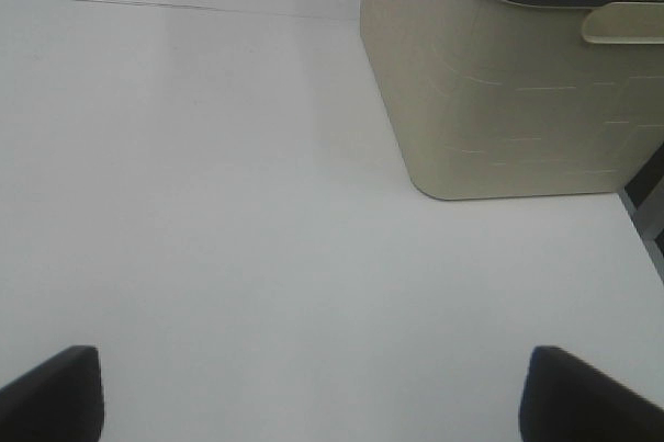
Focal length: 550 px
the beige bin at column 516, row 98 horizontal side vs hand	Right.
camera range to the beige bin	40 cm.
